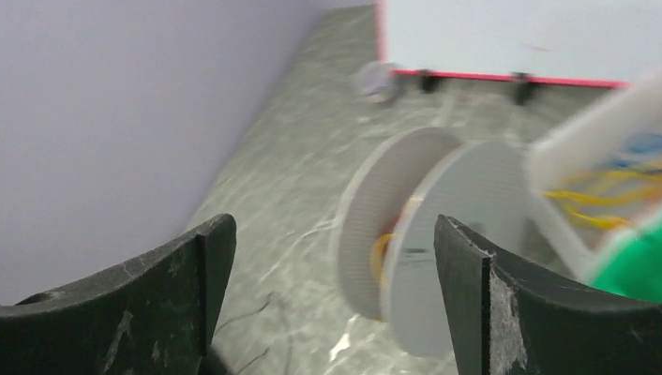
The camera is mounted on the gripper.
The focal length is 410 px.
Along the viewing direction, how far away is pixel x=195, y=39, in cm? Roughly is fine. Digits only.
82
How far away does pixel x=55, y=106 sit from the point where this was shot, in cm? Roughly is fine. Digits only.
71
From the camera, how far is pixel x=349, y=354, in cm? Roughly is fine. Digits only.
50
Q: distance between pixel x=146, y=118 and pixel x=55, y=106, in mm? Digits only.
147
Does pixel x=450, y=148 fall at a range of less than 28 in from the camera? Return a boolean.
true
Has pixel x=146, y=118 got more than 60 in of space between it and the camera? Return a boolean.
false
